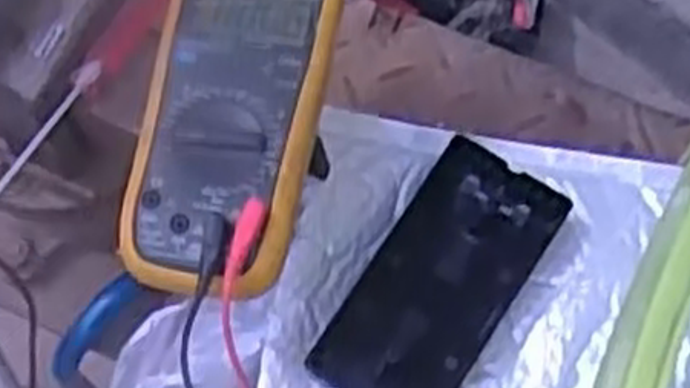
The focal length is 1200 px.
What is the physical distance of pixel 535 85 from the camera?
756mm

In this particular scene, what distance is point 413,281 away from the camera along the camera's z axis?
2.255 ft

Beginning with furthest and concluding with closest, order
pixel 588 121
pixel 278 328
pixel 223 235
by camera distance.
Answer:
pixel 588 121 → pixel 278 328 → pixel 223 235

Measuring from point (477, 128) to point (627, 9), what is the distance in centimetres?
56.5

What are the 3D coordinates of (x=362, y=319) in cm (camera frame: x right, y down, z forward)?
(1.0, 7.1, 68.1)

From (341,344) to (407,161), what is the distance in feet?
0.374

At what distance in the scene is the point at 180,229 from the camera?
0.561m

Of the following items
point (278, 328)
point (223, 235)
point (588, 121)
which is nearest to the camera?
point (223, 235)

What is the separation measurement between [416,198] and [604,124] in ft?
0.429

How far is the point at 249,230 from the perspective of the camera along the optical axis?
21.62 inches

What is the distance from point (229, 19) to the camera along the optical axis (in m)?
0.596

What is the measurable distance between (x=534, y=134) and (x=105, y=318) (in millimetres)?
279

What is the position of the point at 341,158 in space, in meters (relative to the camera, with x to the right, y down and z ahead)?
(-0.002, -0.020, 0.691)

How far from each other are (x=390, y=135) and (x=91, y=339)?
0.211 metres

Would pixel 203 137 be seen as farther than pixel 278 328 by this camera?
No

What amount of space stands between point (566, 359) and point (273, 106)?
0.745ft

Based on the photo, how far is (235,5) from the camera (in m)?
0.599

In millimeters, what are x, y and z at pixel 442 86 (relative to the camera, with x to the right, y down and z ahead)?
(59, -66, 754)

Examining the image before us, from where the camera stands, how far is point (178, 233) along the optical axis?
22.07 inches

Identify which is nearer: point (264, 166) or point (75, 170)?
point (264, 166)

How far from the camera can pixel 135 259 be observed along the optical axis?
570 mm

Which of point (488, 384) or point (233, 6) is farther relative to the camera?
point (488, 384)

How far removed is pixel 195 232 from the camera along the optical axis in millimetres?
562
